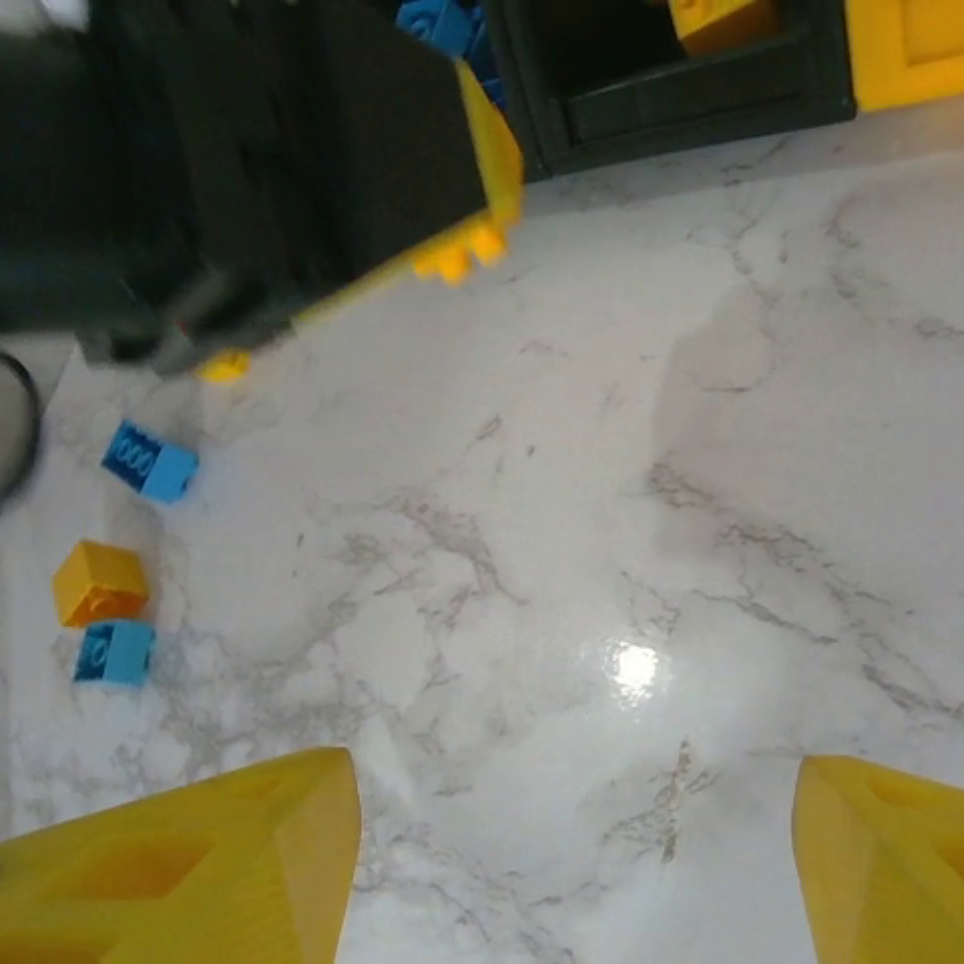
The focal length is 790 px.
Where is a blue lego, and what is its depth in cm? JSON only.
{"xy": [115, 653], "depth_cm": 39.4}
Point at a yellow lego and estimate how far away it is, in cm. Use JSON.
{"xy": [101, 583], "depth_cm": 41.2}
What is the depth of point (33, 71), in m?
0.13
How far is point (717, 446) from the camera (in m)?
0.26
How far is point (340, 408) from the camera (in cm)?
38.8
